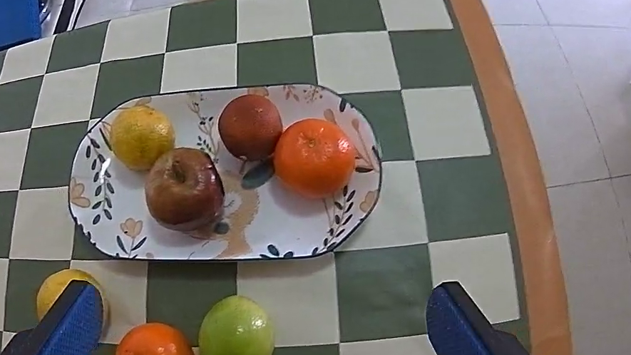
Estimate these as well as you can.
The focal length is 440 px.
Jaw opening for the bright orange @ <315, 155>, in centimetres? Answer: 6.2
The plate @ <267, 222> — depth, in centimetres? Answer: 35.4
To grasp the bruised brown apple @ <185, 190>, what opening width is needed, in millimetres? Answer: 58
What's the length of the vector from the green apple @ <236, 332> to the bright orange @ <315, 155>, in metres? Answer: 0.139
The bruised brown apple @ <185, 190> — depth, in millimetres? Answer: 317
